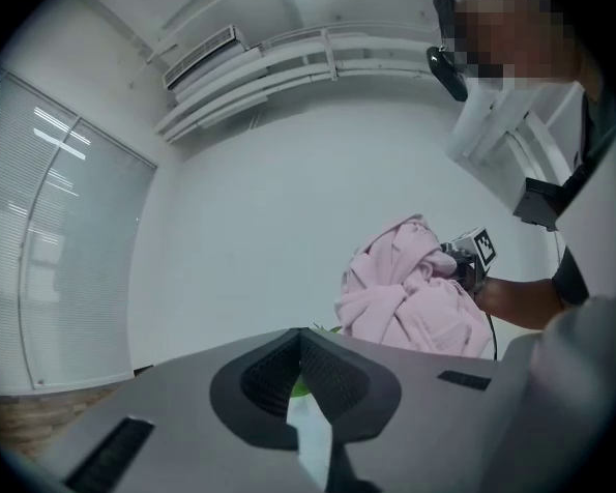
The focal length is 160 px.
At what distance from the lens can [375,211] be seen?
87.4cm

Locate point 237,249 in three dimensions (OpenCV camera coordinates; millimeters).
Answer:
(-496, 16, 1035)

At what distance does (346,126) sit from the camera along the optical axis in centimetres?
107.1

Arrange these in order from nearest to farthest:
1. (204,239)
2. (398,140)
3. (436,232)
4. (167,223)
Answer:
1. (436,232)
2. (398,140)
3. (204,239)
4. (167,223)

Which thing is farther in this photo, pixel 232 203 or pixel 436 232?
pixel 232 203

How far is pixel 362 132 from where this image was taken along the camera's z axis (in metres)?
1.025

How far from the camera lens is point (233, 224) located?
3.591ft

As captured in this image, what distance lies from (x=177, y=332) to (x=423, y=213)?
6.843 feet

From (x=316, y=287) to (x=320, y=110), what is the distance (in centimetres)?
153.0

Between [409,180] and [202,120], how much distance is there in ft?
6.552

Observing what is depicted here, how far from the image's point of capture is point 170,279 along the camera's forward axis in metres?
1.159

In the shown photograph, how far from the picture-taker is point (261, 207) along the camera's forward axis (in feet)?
3.499

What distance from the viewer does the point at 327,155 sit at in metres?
1.039

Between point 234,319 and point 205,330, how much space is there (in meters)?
0.321

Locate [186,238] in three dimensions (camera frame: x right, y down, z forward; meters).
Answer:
(-1.113, -0.081, 1.205)

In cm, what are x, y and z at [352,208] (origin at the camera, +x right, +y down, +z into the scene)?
(26.7, -22.7, 90.9)

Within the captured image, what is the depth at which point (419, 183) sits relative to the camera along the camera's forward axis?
845 mm

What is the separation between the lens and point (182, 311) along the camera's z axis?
3.416 ft

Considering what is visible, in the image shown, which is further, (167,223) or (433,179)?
(167,223)

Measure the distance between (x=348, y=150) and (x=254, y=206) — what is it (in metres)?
0.793

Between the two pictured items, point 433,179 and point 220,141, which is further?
point 220,141

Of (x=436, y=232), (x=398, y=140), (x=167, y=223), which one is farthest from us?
(x=167, y=223)

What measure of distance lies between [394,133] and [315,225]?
96.0 cm
